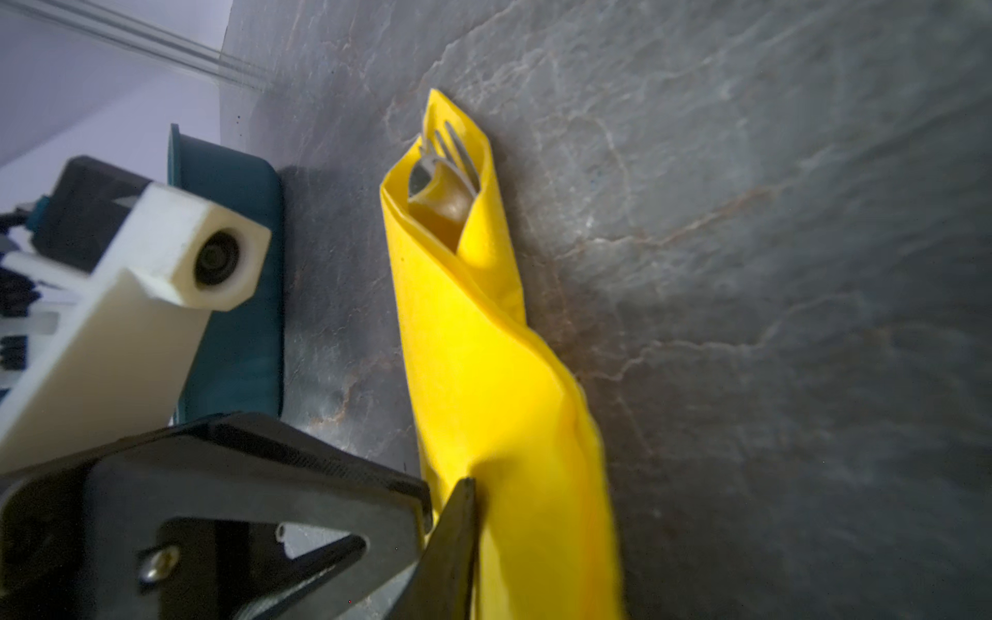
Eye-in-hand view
left or right of the jaws: the utensils at (x=448, y=160)
left
Distance of the utensils at (x=448, y=160) from the lens (meters)? Round it. Number only.
0.12
In the gripper's camera frame: up or down to point at the utensils at (x=448, y=160)?
up
